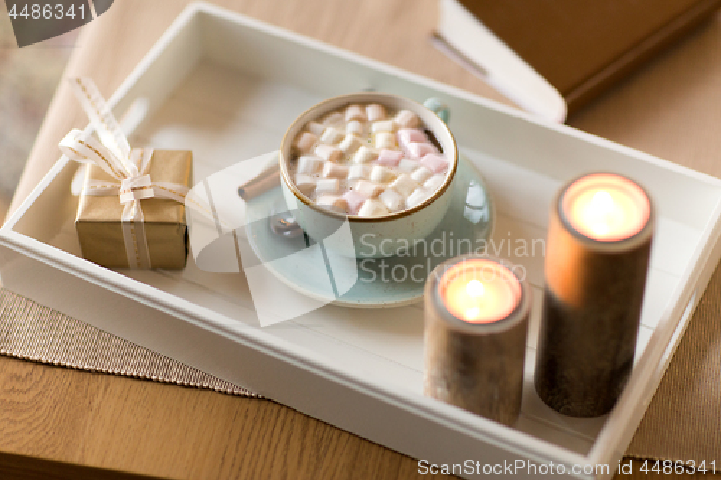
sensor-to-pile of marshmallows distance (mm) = 726
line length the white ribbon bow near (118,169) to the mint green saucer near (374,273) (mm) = 175
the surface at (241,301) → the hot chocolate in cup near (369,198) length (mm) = 104
